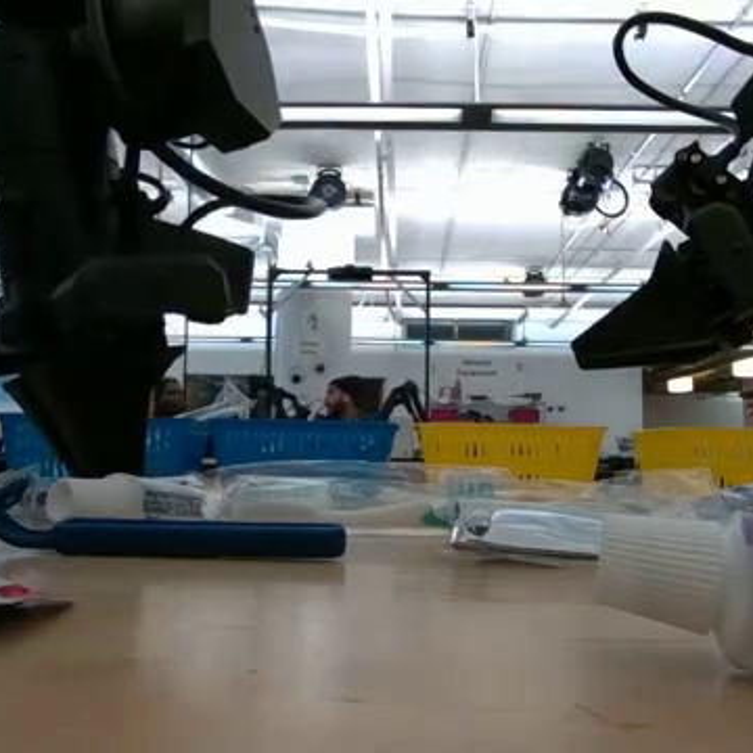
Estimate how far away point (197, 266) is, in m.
0.245
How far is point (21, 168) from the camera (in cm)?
27.7
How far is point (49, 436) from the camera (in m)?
0.303
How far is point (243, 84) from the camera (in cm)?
27.1
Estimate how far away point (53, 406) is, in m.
0.272
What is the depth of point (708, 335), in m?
0.356
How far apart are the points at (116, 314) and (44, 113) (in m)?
0.114
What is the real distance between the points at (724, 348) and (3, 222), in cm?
42.2
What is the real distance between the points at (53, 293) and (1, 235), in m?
0.085
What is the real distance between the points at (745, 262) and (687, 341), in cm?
6.0
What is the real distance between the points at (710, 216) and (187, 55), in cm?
24.4
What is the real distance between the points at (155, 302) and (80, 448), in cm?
8.9
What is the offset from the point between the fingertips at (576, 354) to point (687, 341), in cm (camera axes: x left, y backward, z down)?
-4.3, 6.2, -0.5
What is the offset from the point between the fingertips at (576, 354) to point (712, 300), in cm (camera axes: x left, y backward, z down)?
-5.0, 7.5, -2.6
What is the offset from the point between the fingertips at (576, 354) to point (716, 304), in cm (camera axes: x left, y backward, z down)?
-5.2, 7.6, -2.4
